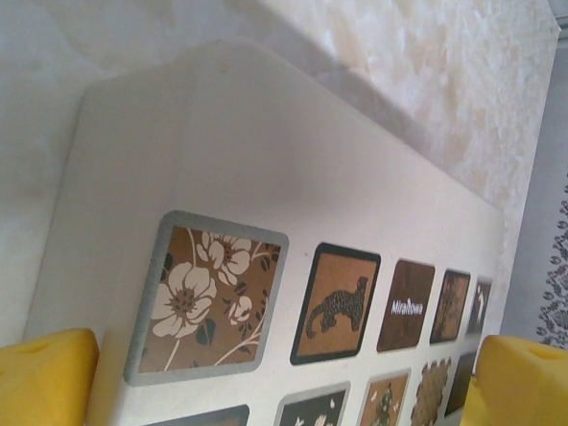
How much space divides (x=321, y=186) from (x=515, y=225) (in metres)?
0.572

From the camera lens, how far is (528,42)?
49.2 centimetres

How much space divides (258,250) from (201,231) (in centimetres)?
1.8

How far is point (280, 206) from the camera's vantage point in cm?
10.3

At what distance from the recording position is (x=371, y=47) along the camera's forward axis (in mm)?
261

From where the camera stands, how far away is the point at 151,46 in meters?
0.157

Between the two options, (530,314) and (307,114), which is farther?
(530,314)

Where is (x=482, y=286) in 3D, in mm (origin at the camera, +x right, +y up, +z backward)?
(121, -45, -227)

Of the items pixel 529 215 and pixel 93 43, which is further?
pixel 529 215

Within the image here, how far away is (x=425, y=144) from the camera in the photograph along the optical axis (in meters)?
0.334

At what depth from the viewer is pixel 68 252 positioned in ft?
0.406

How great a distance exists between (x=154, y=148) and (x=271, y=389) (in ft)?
0.244

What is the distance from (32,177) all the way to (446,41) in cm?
34.1

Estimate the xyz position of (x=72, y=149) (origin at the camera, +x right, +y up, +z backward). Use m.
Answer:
(-0.078, 0.024, -0.139)

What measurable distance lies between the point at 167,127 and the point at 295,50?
0.146m

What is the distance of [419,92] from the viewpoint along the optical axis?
314 millimetres

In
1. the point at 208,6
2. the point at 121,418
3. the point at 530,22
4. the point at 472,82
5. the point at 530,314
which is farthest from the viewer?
the point at 530,314

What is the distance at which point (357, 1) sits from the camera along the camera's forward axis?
0.243 m

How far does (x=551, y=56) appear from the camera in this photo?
1.901 ft

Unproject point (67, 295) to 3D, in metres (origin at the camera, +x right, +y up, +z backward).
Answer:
(-0.068, -0.026, -0.118)

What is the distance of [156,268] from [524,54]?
1.893 feet

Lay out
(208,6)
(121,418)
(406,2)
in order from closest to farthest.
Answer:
(121,418) → (208,6) → (406,2)

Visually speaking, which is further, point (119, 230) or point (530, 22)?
point (530, 22)
